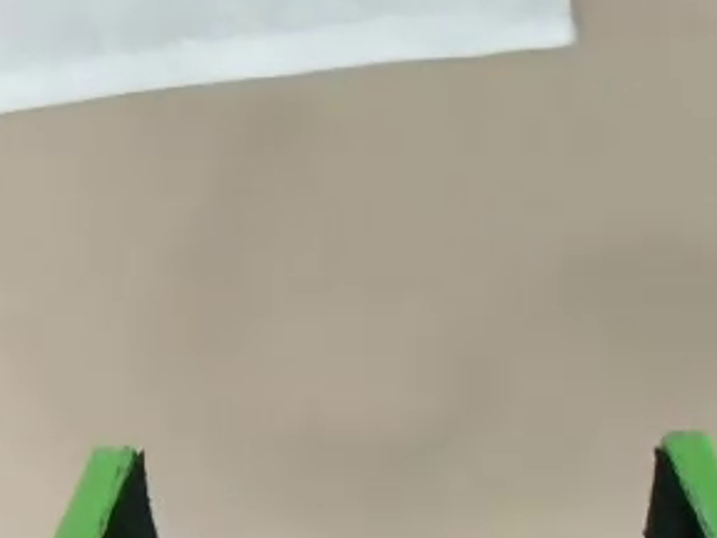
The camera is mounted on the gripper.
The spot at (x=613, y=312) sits 417 millimeters from the camera.
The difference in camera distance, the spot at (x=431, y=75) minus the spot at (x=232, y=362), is -61 millimeters.
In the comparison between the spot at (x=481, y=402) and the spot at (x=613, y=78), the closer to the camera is the spot at (x=613, y=78).
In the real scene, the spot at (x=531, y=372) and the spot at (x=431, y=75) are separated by 151 millimeters, point to point.
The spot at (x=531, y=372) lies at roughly 433 millimeters from the camera.
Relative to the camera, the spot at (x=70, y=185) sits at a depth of 426 millimeters.
